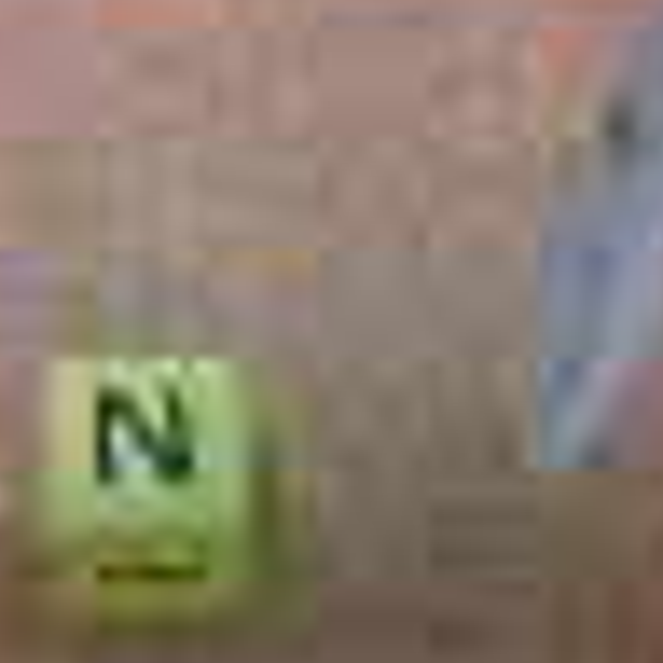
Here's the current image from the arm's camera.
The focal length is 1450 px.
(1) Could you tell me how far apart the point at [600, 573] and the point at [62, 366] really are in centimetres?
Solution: 10.9 centimetres.
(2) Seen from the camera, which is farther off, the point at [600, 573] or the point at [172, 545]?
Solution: The point at [600, 573].
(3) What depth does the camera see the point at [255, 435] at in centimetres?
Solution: 29.3 centimetres.
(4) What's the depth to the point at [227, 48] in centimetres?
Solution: 36.3 centimetres.
